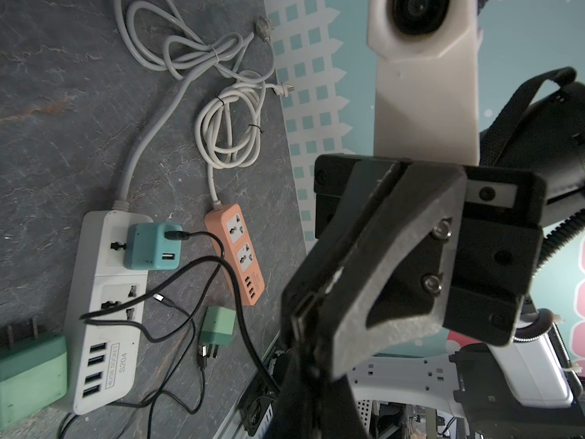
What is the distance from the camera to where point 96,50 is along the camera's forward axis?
0.274m

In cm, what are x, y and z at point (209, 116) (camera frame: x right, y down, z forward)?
(-12.1, -14.3, 39.1)

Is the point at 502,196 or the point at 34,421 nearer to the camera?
the point at 502,196

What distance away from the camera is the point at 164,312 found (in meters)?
0.335

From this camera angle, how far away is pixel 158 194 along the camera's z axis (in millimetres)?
331

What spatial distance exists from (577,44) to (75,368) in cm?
82.8

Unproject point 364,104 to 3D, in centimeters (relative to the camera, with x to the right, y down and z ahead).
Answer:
(17.5, -26.0, 60.4)

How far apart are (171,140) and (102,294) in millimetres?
188

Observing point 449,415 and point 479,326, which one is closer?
point 479,326

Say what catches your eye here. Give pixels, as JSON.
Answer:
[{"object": "black cable", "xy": [244, 331]}]

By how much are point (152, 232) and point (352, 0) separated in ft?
2.024

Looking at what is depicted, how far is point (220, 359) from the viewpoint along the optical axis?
41.6 cm

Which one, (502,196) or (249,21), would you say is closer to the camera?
(502,196)

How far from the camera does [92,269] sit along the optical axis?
244 millimetres

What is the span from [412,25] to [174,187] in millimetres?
326

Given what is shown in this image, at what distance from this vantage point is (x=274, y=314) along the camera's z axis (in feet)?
1.846

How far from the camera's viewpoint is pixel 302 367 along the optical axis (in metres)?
0.069

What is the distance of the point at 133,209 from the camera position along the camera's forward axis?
0.303 m
